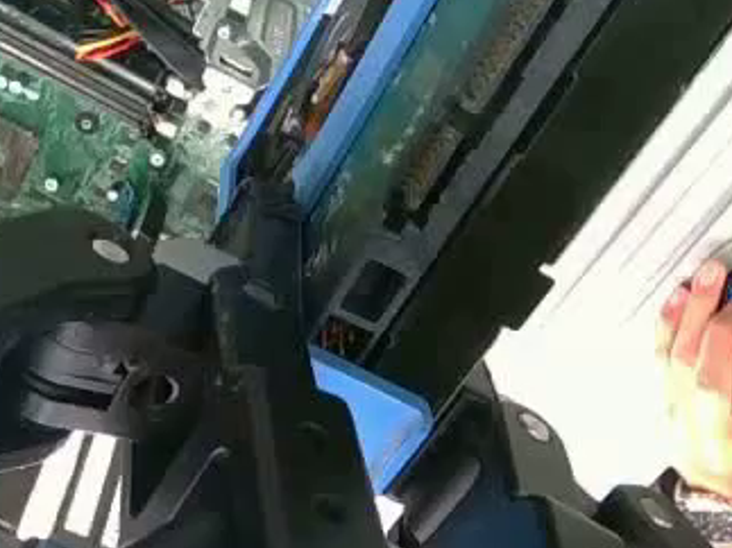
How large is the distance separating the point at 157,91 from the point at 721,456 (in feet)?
1.17

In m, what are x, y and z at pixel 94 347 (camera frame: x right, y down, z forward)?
(-0.032, 0.009, 0.104)

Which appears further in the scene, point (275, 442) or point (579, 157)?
point (579, 157)

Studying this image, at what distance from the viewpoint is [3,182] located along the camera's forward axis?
0.45 m

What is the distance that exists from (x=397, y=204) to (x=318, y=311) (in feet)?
0.06

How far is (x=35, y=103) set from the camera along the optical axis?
43.7cm

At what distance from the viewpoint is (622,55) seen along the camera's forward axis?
0.359 feet

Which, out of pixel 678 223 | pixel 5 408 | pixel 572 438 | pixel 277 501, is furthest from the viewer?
pixel 572 438

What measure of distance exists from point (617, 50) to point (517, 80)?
0.01m

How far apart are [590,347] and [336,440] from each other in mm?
472

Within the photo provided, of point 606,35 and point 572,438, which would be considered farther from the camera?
point 572,438

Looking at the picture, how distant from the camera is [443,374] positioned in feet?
0.42

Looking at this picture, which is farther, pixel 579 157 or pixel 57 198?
pixel 57 198

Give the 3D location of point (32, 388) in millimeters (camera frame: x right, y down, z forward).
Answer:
(-38, 13, 101)

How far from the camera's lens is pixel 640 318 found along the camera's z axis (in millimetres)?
534

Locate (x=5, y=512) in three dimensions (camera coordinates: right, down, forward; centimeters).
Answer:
(-18.1, 12.0, 43.3)

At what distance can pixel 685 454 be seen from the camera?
52.6 cm

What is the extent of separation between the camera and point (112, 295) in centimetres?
10.3

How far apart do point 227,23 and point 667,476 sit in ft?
1.30

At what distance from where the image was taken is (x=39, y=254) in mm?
98

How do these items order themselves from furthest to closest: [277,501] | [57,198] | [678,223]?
1. [678,223]
2. [57,198]
3. [277,501]

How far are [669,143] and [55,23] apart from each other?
1.026 feet

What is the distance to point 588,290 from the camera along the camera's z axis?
52.4 centimetres
